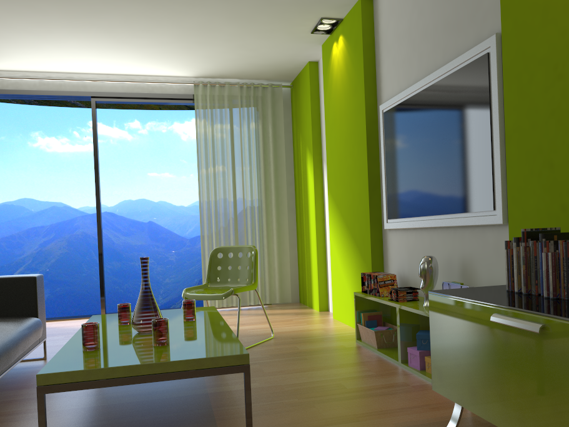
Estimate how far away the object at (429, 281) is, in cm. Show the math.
Edge pixels: (428, 255), (428, 307)
Real size ≈ 30.4 cm
Size in pixels = 307 − 255 = 52 px
Focal length ≈ 550 px
Depth = focal length × real size ÷ size in pixels = 550 × 30.4 ÷ 52 = 321.5 cm
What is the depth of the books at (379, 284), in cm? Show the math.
Edge pixels: (361, 284), (397, 284)
Real size ≈ 25.6 cm
Size in pixels = 397 − 361 = 36 px
Depth = focal length × real size ÷ size in pixels = 550 × 25.6 ÷ 36 = 391.1 cm
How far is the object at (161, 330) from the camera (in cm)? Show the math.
Edge pixels: (159, 318), (161, 346)
Real size ≈ 13.1 cm
Size in pixels = √((161 − 159)² + (346 − 318)²) = 28 px
Depth = focal length × real size ÷ size in pixels = 550 × 13.1 ÷ 28 = 257.3 cm
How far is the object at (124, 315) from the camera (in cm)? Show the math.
Edge pixels: (123, 303), (125, 325)
Real size ≈ 13.1 cm
Size in pixels = √((125 − 123)² + (325 − 303)²) = 22 px
Depth = focal length × real size ÷ size in pixels = 550 × 13.1 ÷ 22 = 327.5 cm
